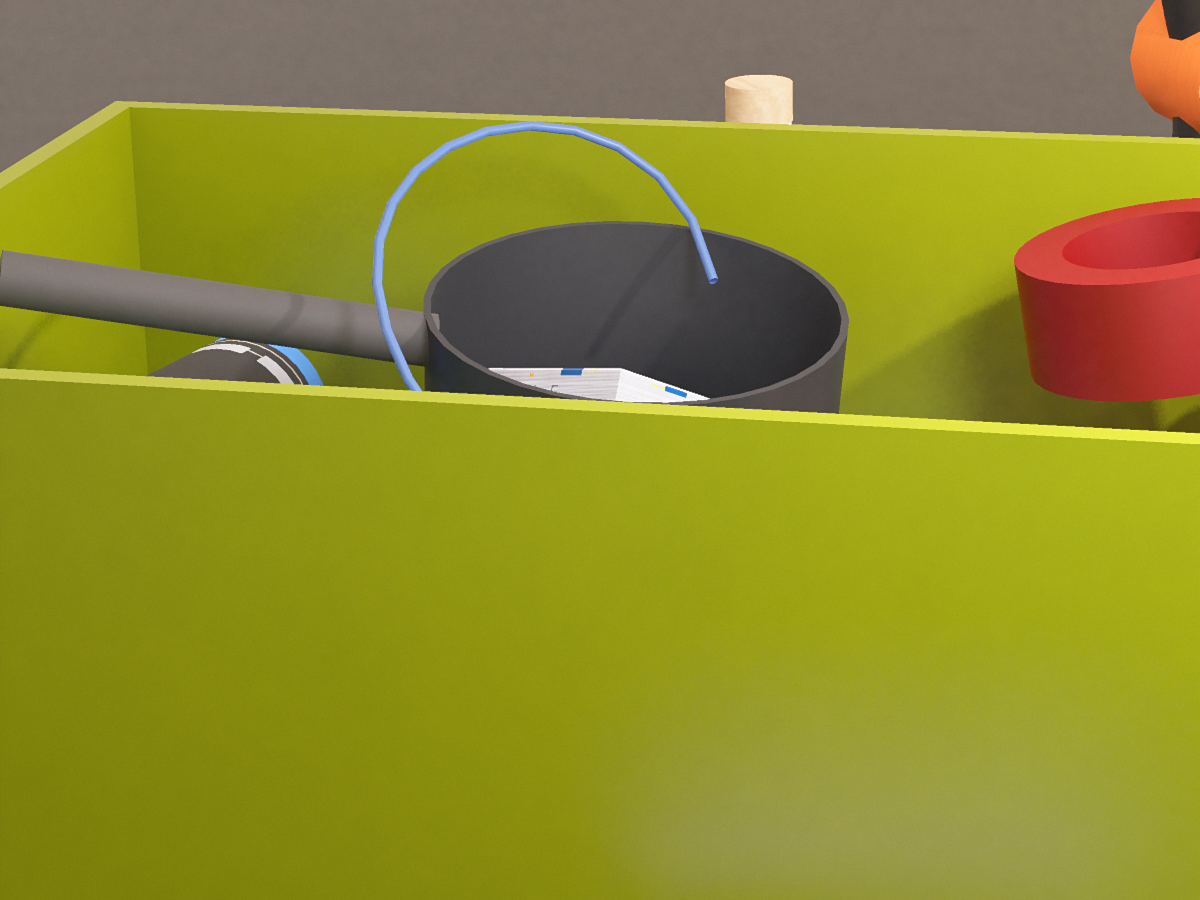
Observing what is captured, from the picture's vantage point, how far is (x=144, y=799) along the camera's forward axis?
4.089 feet

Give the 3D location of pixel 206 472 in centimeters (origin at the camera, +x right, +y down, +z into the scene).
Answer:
(-13.5, 0.8, 119.8)

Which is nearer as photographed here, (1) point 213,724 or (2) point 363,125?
(1) point 213,724

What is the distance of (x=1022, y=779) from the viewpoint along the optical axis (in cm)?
116.1

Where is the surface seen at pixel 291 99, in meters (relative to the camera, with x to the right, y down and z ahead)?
(-0.225, -0.256, 2.560)

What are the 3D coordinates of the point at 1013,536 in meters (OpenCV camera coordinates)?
(0.134, 0.028, 1.134)

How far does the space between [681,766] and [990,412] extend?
1.288 ft

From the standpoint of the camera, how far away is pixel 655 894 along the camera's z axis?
47.58 inches

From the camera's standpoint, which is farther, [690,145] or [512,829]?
[690,145]

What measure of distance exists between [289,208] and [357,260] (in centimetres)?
3.9

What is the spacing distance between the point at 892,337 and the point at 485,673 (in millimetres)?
397

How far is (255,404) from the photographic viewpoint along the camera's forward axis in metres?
1.185

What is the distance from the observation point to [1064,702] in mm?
1149

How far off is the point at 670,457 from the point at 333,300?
10.41 inches

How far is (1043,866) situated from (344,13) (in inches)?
70.20

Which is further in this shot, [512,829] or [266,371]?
[266,371]

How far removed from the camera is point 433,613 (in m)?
1.194

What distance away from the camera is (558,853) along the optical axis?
1.213 meters

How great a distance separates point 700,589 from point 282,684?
0.156 m

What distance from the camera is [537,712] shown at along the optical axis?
3.927ft

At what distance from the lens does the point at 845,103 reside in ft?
8.219
